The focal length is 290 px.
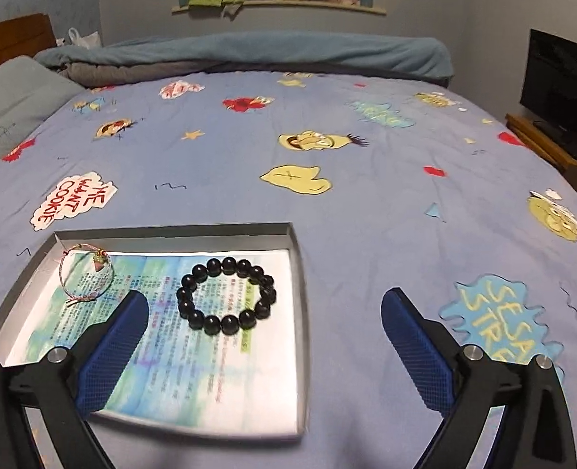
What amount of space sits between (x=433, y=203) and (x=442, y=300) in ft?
0.54

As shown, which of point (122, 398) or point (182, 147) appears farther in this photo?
point (182, 147)

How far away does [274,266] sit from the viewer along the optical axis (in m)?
0.28

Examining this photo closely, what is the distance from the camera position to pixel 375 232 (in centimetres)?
32.2

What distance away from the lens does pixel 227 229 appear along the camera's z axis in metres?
0.28

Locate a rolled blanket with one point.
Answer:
(266,55)

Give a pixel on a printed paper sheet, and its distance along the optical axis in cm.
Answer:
(181,357), 20.7 cm

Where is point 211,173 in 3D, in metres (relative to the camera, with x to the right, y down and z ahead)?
(-0.117, -0.093, 0.424)

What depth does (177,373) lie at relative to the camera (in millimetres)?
196

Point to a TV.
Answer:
(572, 98)

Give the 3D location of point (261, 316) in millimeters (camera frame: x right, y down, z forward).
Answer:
(-22, 68, 233)

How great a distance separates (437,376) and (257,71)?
1.12 meters

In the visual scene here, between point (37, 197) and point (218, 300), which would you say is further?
point (37, 197)

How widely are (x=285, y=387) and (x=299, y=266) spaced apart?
100 mm

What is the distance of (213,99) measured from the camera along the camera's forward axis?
0.71 meters

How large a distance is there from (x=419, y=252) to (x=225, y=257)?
207 millimetres

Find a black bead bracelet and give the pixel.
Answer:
(226, 325)

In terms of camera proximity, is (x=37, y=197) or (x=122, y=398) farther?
(x=37, y=197)

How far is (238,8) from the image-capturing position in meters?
1.63

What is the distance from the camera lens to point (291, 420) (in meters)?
0.17

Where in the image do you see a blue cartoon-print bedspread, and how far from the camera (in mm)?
(360, 206), 357 mm

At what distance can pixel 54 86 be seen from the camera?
764mm
